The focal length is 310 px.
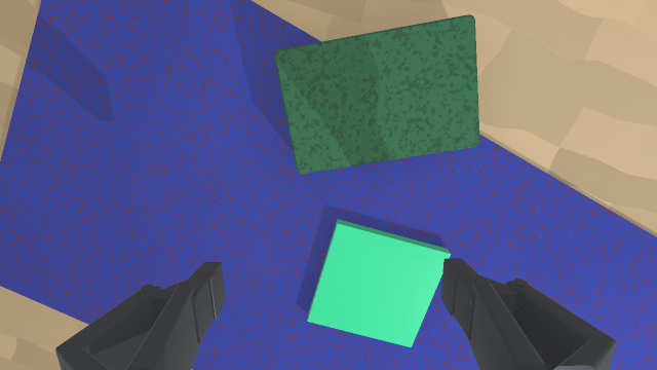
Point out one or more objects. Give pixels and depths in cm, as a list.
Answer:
- sponge (382, 95): 16.2 cm
- tile (376, 284): 21.2 cm

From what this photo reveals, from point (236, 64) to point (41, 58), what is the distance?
0.117 metres

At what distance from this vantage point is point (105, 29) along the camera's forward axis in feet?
0.595

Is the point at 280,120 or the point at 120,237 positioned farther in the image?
the point at 120,237

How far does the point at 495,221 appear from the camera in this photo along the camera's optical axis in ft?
0.678

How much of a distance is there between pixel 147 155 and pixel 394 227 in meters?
0.168

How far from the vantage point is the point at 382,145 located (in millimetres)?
169

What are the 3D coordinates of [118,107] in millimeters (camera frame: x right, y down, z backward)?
(-130, -48, -193)

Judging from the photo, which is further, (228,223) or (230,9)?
(228,223)

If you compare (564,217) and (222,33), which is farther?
(564,217)

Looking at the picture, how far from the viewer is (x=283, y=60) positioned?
15.9 centimetres

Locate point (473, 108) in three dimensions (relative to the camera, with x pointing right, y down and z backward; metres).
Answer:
(0.076, -0.040, -0.163)

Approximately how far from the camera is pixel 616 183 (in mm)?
201

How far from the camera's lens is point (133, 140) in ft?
0.650

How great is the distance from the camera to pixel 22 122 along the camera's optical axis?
0.646 feet

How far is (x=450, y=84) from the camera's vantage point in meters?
0.160

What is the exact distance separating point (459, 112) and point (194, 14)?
0.158m

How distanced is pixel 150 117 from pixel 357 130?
130 mm
